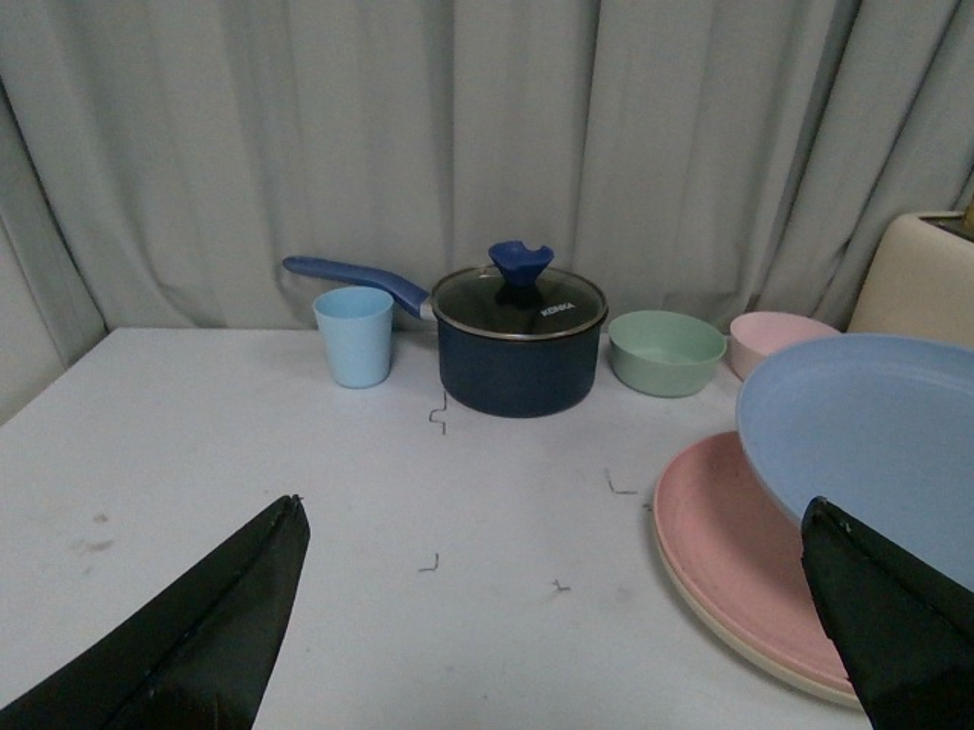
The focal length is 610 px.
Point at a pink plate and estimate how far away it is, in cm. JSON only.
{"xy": [731, 555], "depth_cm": 41.6}
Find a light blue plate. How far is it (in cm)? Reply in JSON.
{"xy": [875, 434], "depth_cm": 39.6}
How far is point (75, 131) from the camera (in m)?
0.557
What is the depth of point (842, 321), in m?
0.706
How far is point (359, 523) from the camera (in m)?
0.451
